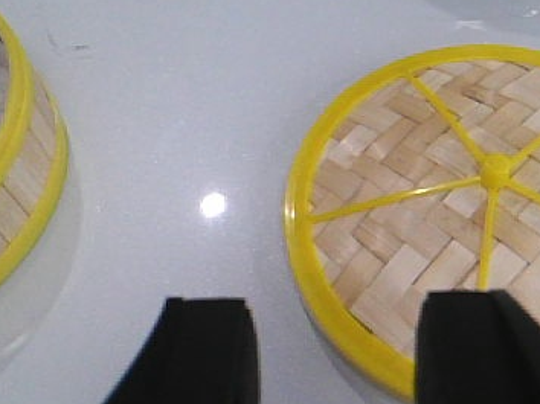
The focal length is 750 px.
Tell me the distance from the camera to pixel (520, 384). (in cm)
8.9
is pixel (340, 16) behind pixel (279, 401) depth-wise
Reply YES or NO.
YES.
Can you tell me which is farther away, pixel (510, 270) or pixel (37, 218)?
pixel (37, 218)
From this vantage point, how far off is pixel (81, 352) in cm?
39.9
